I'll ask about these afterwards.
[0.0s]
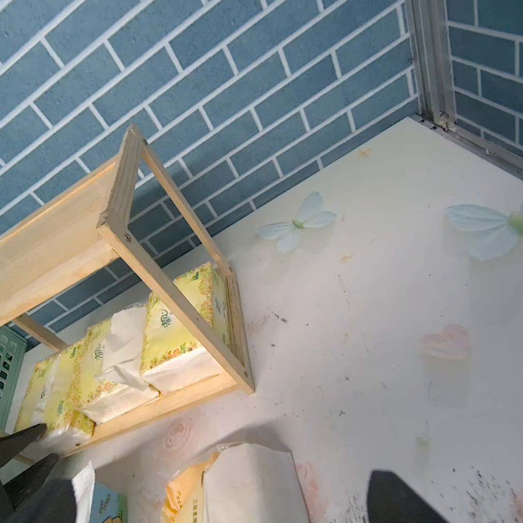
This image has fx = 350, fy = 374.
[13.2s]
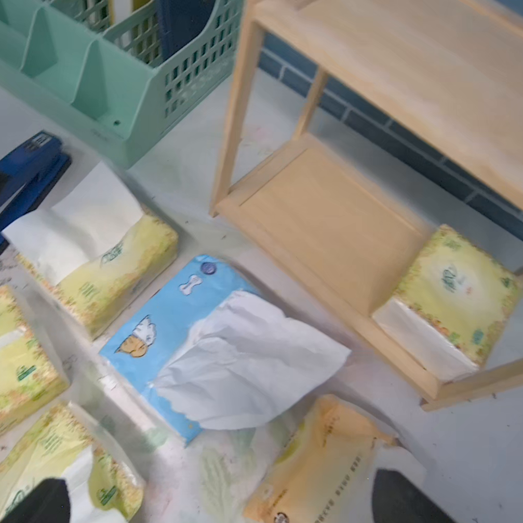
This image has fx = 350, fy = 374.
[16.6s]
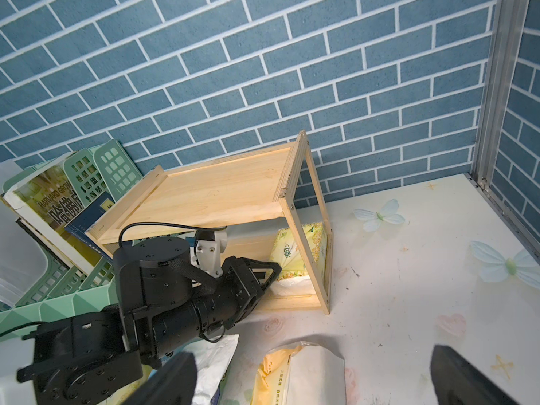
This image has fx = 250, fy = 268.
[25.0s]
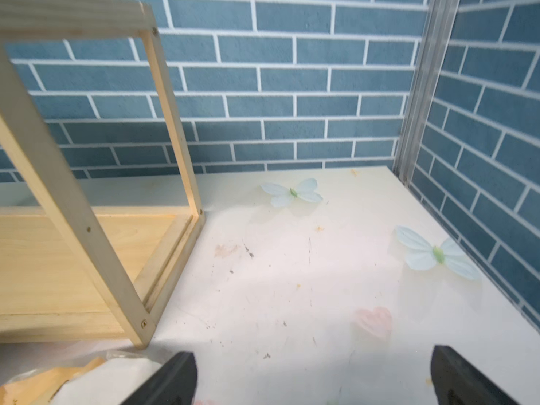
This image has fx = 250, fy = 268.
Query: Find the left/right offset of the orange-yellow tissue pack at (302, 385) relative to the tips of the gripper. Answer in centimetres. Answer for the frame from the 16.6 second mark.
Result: left by 0.8 cm
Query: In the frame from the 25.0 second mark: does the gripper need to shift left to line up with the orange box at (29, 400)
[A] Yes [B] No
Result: A
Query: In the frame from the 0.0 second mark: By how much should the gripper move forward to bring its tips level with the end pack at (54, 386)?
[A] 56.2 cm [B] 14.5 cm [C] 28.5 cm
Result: C
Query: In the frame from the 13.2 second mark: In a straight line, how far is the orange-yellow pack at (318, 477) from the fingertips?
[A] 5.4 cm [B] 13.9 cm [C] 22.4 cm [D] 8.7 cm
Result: C
